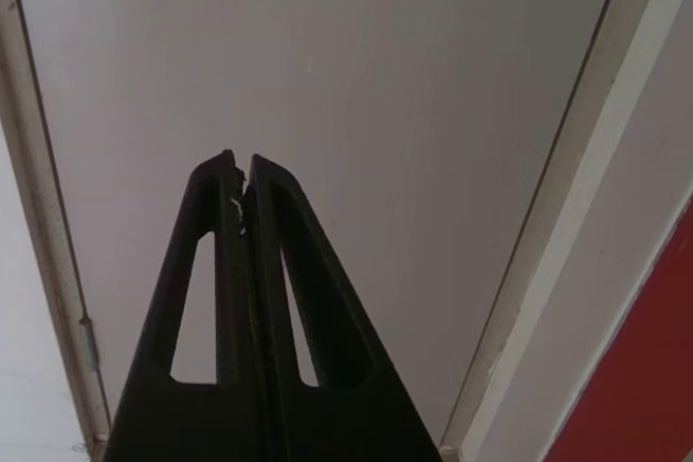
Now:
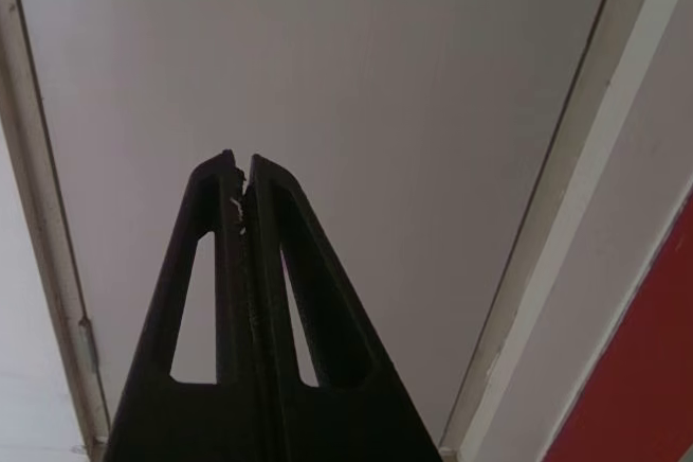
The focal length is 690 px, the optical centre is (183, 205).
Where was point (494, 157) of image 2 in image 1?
[496, 157]
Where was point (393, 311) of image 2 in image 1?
[394, 310]
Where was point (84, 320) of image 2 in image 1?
[84, 319]
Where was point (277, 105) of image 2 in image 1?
[278, 104]
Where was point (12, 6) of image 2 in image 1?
[11, 5]
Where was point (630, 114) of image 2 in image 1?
[633, 114]
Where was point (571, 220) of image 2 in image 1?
[574, 221]
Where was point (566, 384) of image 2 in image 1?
[568, 384]
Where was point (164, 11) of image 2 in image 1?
[164, 9]
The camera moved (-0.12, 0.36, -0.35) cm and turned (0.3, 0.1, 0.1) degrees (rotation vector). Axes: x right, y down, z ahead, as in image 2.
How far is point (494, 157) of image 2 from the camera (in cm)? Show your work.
Match in image 1: (496, 157)
Lens distortion: small
With the camera's turn undone = (496, 157) rotated by (-0.3, -0.1, -0.1) degrees = (494, 160)
Disparity in y = 160 - 157 = 3 px, too small to triangulate
Estimated depth: about 68.5 cm
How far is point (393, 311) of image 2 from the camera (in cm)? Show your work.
Match in image 1: (394, 310)
Lens distortion: small
With the camera's turn undone = (394, 310) rotated by (-0.3, -0.1, -0.1) degrees = (393, 313)
Disparity in y = 313 - 311 = 2 px, too small to triangulate
Estimated depth: about 84.1 cm
